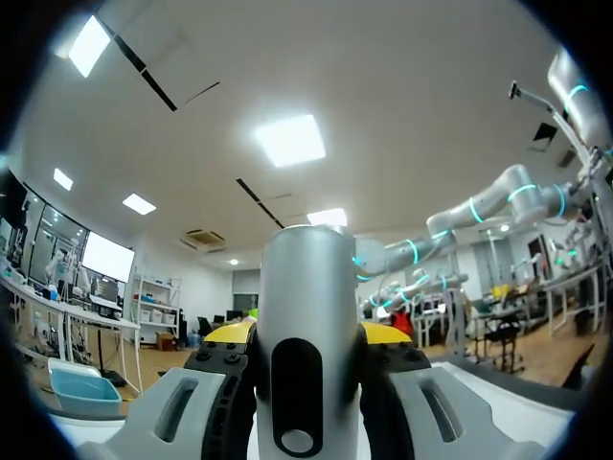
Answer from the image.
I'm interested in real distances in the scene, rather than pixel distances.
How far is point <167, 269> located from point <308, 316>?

5.35 metres

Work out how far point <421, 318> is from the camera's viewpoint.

3.86 metres

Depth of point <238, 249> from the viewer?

4.67 metres

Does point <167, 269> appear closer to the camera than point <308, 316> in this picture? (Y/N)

N

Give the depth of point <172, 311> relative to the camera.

3.81 metres

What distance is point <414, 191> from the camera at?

2.73 metres

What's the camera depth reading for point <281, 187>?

2.68 metres

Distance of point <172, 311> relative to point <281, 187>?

3.99 metres

